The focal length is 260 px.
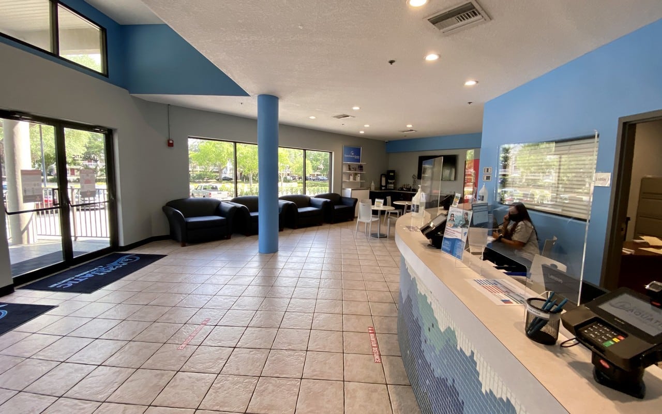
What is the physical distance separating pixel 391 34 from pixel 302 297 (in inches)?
117

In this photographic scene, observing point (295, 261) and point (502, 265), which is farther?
point (295, 261)

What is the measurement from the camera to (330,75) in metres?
3.58

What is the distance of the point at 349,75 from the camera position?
357cm

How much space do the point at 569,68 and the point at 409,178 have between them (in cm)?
722

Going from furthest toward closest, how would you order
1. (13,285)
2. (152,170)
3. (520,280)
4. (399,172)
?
(399,172) → (152,170) → (13,285) → (520,280)

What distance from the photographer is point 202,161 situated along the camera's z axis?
6.30 m

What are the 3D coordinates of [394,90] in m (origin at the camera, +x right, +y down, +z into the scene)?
(0.99, -1.82, 4.12)

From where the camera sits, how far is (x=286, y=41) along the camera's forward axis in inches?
106

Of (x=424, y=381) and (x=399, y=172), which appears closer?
(x=424, y=381)

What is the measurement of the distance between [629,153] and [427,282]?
2559mm

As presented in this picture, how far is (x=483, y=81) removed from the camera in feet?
12.0

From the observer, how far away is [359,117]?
6246 mm

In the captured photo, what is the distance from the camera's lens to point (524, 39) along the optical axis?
252 centimetres

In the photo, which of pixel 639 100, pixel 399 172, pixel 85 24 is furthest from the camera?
pixel 399 172

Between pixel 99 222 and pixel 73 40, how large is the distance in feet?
9.47

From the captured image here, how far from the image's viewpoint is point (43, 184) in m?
3.67

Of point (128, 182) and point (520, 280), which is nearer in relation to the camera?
point (520, 280)

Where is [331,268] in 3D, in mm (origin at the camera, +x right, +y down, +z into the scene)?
(4, 986, 4246)

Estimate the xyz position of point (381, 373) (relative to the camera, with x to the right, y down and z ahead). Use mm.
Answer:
(394, 1291, 2043)

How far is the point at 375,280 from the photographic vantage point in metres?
3.78

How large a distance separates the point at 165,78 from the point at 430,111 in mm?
5124

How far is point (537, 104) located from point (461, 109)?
1.83 meters
